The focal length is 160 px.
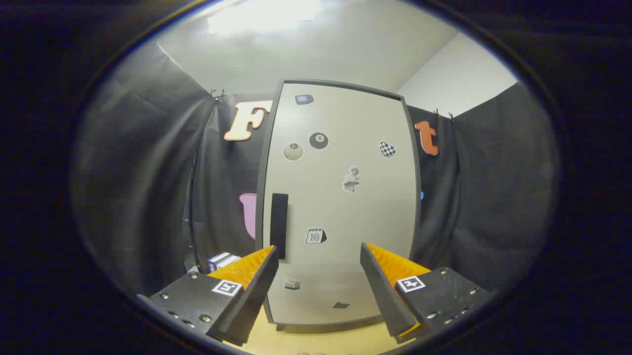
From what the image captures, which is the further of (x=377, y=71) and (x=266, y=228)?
(x=377, y=71)

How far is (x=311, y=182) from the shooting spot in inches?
13.15

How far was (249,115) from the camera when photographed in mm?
852

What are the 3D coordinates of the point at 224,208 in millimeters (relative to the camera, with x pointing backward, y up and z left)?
(-779, -159, 529)

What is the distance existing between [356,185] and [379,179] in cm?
6.0

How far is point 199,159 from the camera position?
0.782 m

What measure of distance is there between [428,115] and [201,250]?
1896 mm

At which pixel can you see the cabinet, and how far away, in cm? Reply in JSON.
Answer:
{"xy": [340, 207], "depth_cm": 33.4}

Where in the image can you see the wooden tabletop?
(321,339)

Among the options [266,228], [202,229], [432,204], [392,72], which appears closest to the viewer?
[266,228]

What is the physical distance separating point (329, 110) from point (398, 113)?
210 millimetres

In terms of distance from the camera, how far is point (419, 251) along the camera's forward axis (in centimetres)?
84.5

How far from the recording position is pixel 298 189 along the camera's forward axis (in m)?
0.329

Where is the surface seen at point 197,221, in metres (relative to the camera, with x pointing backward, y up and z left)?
(-0.740, -0.259, 0.733)

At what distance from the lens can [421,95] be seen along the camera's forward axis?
1.437 metres

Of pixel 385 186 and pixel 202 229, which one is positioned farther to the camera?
pixel 202 229

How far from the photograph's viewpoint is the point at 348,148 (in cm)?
35.4

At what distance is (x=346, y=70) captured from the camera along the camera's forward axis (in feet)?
5.580

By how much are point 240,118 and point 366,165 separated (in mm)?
888
